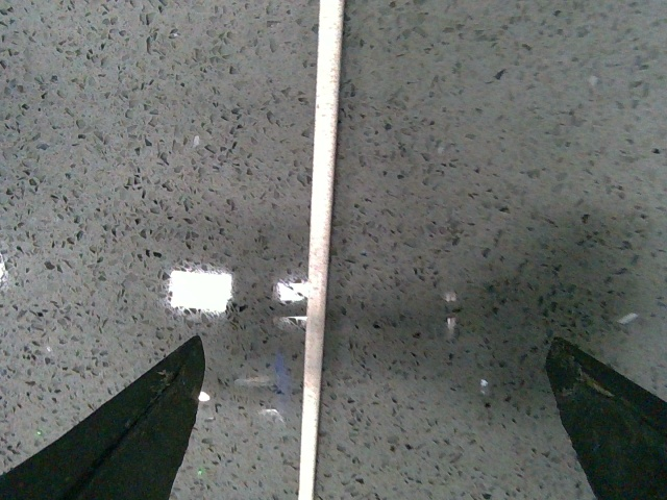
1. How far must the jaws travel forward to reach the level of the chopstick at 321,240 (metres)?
0.040 metres.
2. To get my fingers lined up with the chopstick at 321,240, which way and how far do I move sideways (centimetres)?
Left 1.2 centimetres.
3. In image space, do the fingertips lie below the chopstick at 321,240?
Yes.
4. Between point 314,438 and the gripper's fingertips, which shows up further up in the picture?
The gripper's fingertips.
